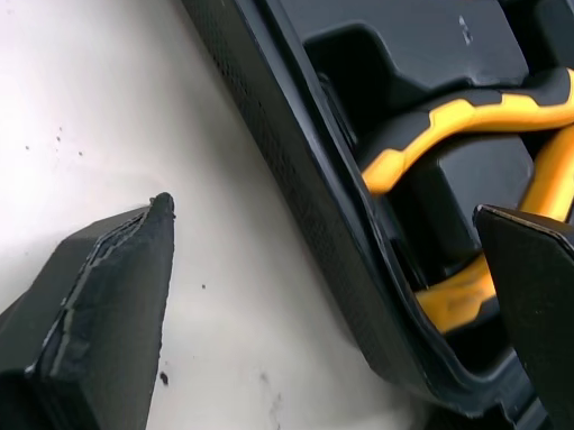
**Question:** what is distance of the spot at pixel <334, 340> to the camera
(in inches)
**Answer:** Around 4.7 in.

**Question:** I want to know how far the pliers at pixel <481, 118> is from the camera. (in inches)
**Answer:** Around 4.4 in.

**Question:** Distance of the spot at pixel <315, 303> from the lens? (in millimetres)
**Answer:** Around 117 mm.

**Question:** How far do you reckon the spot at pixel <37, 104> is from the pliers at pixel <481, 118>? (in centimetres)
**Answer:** Around 10.6 cm.

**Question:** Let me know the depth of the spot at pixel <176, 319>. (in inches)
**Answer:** Around 4.0 in.

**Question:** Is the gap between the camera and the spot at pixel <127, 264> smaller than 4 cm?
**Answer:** No.

